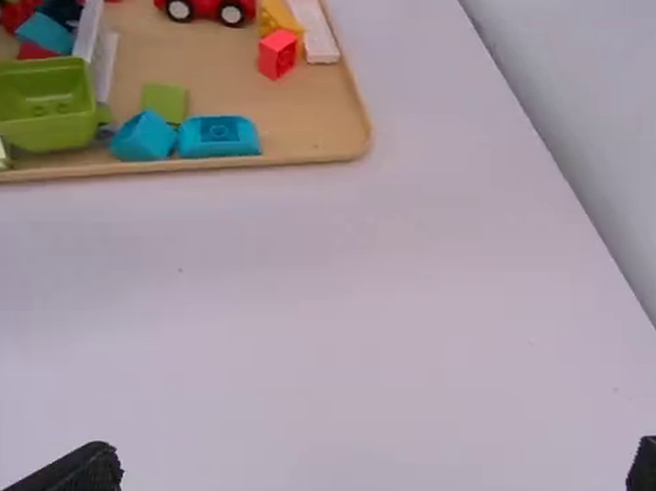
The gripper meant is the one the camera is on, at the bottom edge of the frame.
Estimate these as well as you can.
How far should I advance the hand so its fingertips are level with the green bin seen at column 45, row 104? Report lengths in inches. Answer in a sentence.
The green bin seen at column 45, row 104 lies ahead of the gripper tips, along the gripper axis, by 14 inches.
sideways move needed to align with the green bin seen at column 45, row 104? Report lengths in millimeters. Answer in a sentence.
For the fingers to line up with the green bin seen at column 45, row 104, the hand should shift 252 millimeters to the left.
